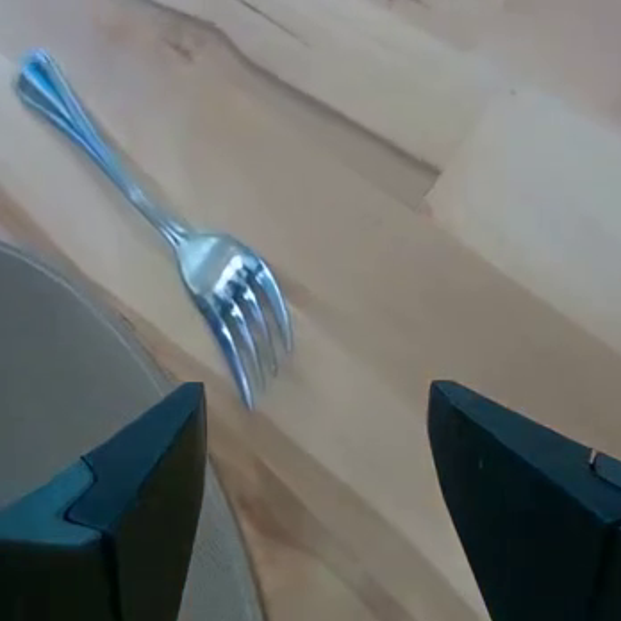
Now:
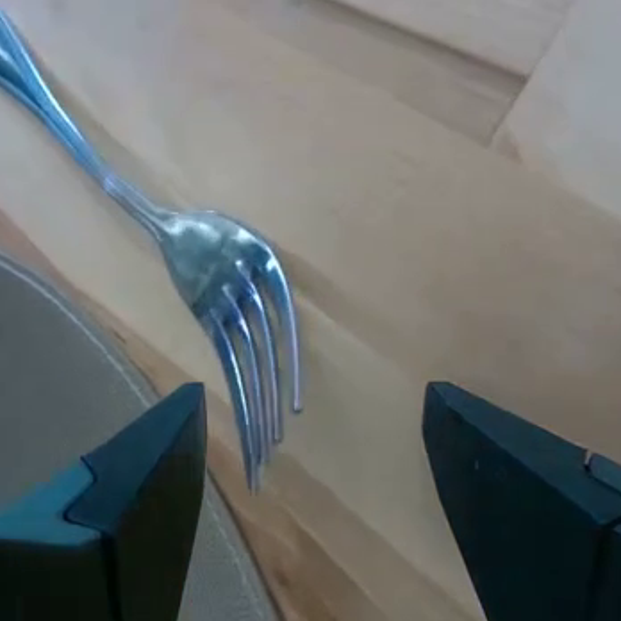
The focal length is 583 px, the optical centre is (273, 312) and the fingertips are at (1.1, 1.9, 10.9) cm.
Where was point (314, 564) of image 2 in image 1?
[272, 492]
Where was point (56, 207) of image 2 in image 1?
[81, 215]
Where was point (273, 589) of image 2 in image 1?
[236, 511]
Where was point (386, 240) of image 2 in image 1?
[348, 264]
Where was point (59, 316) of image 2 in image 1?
[72, 302]
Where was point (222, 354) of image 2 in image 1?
[219, 336]
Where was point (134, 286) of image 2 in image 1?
[145, 280]
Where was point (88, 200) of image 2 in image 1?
[111, 211]
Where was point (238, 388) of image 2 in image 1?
[233, 361]
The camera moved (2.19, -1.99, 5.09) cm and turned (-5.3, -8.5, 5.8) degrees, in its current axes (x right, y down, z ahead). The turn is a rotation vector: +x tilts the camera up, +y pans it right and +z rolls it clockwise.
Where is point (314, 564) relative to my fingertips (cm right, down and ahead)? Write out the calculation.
In image 1: (272, 492)
Lens distortion: small
Corrected for the turn = (272, 492) rotated by (5.3, 8.5, -5.8) degrees = (373, 431)
Shift in y = 431 - 564 = -133 px
Pixels from centre = 431 - 312 = 119 px
Depth = (focal length * move down - pixels from centre * move ahead) / shift = (583 * (-1.99) - 119 * 5.09) / (-133) = (-1160.17 - 605.71) / (-133) = -1765.88 / (-133) = 13.3 cm
Right of the camera = (x - centre x) * depth / focal length = (314 - 273) * 13.3 / 583 = 0.9 cm
Down from the camera = (y - centre y) * depth / focal length = (564 - 312) * 13.3 / 583 = 5.7 cm
Offset = (right, down, depth) - fingertips = (0.9, 5.7, 13.3) - (1.1, 1.9, 10.9) = (-0.2, 3.8, 2.4) cm
Between the fingers? no
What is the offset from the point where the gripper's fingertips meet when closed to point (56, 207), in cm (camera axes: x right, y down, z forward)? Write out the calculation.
In image 1: (81, 215)
Lens distortion: small
Corrected for the turn = (81, 215) rotated by (5.3, 8.5, -5.8) degrees = (159, 179)
Shift in x = 159 - 56 = 103 px
Pixels from centre = 159 - 273 = -114 px
Depth = (focal length * move right - pixels from centre * move ahead) / shift = (583 * 2.19 - (-114) * 5.09) / 103 = (1276.77 - (-580.26)) / 103 = 1857.03 / 103 = 18.0 cm
Right of the camera = (x - centre x) * depth / focal length = (56 - 273) * 18.0 / 583 = -6.7 cm
Down from the camera = (y - centre y) * depth / focal length = (207 - 312) * 18.0 / 583 = -3.2 cm
Offset = (right, down, depth) - fingertips = (-6.7, -3.2, 18.0) - (1.1, 1.9, 10.9) = (-7.8, -5.1, 7.1) cm
Between the fingers? no
